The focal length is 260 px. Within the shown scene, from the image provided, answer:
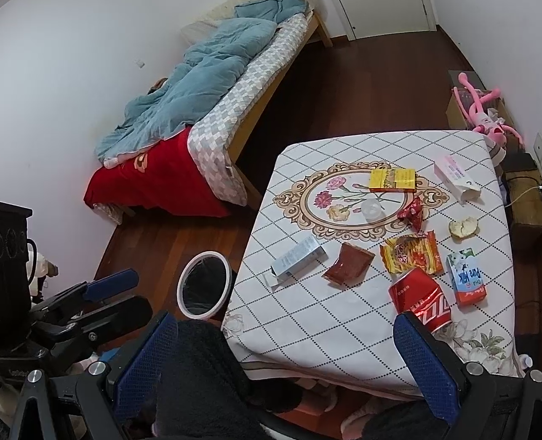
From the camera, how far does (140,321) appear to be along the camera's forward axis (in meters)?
0.120

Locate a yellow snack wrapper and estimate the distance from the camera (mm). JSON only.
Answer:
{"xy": [411, 253], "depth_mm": 397}

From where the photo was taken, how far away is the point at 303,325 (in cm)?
43.4

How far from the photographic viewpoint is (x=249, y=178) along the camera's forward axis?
145.7 cm

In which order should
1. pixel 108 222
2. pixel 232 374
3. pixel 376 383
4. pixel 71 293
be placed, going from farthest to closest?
pixel 108 222
pixel 232 374
pixel 376 383
pixel 71 293

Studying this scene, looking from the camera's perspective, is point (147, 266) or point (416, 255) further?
point (147, 266)

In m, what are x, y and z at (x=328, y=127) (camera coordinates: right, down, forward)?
(0.324, -0.536, 1.400)

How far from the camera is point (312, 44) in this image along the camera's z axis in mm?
2221

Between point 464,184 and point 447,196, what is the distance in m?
0.048

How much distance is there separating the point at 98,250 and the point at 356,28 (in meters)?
3.088

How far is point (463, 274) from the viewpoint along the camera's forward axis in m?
0.314

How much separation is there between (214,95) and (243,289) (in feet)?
3.082

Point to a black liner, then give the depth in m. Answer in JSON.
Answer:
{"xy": [205, 285], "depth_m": 0.966}

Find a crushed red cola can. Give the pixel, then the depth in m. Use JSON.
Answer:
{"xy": [420, 293], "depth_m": 0.326}

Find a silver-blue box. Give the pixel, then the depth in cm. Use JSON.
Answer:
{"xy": [297, 260], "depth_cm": 47.8}

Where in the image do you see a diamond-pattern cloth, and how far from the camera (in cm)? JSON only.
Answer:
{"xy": [329, 331], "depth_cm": 40.7}

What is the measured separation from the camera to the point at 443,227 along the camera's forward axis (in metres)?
0.400

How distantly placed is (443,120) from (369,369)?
1268 millimetres

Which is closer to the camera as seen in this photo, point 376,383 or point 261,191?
point 376,383

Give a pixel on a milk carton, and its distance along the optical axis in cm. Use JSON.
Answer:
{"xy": [468, 279], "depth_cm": 30.5}

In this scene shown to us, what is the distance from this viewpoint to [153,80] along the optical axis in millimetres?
2189

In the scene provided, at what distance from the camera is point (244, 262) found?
0.581m

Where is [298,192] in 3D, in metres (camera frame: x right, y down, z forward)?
(0.065, -0.066, 0.620)
